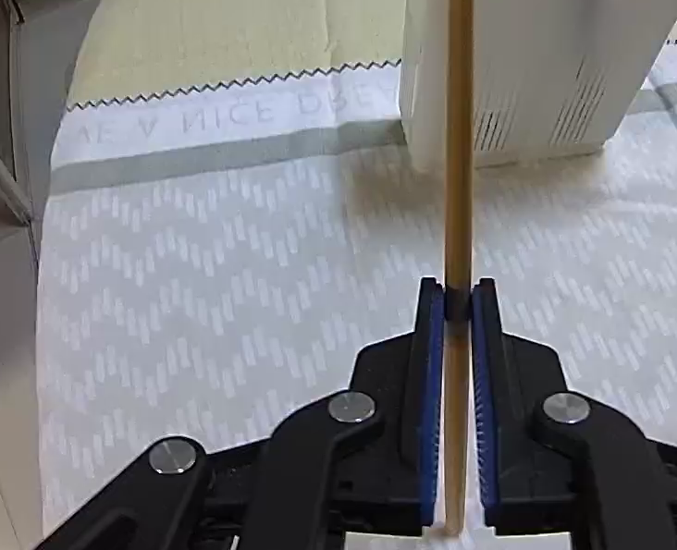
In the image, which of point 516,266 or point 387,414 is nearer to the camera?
point 387,414

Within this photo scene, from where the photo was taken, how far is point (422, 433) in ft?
0.263

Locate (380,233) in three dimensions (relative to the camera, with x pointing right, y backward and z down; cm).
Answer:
(2.4, -31.9, -2.3)

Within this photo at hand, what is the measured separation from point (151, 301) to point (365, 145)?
0.526 ft

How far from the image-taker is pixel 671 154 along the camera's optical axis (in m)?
0.336

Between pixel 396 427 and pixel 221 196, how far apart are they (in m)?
0.271

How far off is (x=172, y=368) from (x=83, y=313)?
0.207 ft

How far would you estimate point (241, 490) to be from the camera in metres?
0.074

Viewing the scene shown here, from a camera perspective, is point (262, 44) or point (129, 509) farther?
point (262, 44)

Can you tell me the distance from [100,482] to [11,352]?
0.964 m

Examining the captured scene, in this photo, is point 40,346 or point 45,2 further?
point 45,2

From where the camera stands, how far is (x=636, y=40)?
0.791 ft

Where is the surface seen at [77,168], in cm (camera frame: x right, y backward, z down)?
(-17.4, -34.3, -6.0)

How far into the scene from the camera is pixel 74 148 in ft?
1.150

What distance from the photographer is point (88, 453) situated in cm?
26.6

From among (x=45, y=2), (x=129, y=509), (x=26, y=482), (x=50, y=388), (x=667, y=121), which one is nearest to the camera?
(x=129, y=509)

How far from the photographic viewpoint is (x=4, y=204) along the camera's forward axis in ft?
3.920

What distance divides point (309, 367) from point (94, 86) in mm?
258

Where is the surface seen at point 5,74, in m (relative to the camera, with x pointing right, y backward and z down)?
(-0.923, -1.272, -0.466)

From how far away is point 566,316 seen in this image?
0.292 meters

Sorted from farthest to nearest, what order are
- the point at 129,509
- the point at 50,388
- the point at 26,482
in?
the point at 26,482
the point at 50,388
the point at 129,509

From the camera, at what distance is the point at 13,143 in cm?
120.3

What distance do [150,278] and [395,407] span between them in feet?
0.828
